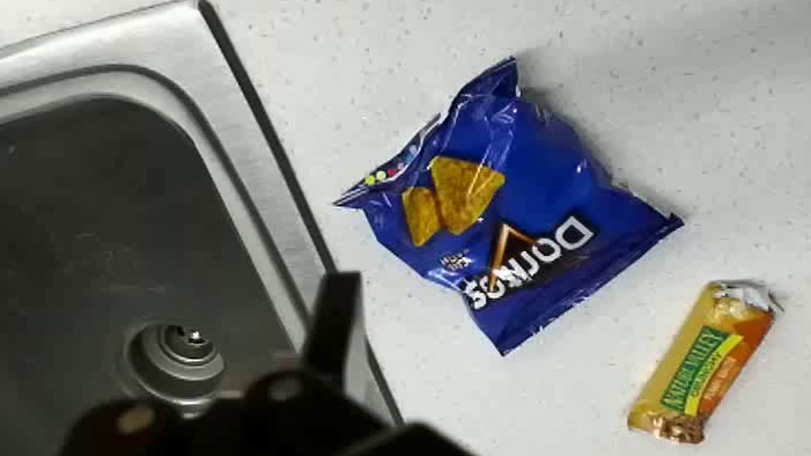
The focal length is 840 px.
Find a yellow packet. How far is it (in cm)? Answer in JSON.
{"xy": [703, 361], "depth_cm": 51.3}
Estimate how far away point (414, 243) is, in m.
0.47
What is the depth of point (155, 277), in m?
0.70
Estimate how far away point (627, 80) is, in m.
0.45
